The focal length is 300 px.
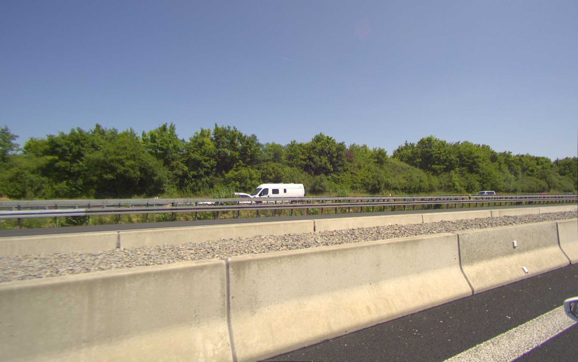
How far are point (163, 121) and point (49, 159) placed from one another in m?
16.7

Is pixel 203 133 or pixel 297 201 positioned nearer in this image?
pixel 297 201

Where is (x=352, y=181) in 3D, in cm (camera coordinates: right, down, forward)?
(1211, -35, 5834)

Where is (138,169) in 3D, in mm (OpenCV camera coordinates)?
(-23225, -2038, 45105)

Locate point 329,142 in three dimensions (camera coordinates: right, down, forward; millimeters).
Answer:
(7517, -7673, 58848)

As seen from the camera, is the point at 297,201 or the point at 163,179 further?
the point at 163,179

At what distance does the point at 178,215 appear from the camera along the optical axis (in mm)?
18704

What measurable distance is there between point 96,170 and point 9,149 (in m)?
12.5

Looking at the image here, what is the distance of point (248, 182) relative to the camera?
51.2 metres

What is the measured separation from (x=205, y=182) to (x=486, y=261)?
46.6 metres

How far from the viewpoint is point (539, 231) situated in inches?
228

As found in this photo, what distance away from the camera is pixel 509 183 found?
261ft

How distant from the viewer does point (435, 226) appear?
6278 mm

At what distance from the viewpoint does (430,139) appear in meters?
71.6

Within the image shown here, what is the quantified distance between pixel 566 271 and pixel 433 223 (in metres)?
2.41

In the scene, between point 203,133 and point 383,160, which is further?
point 383,160

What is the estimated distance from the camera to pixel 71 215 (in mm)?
16288

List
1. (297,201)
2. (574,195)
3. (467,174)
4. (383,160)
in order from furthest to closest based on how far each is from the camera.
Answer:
(467,174)
(383,160)
(574,195)
(297,201)

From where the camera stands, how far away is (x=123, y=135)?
4470 cm

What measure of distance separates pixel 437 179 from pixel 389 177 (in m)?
14.5

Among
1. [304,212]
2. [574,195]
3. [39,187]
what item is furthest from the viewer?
[574,195]

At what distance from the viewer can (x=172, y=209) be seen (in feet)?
54.7

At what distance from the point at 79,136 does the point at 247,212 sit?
123 ft
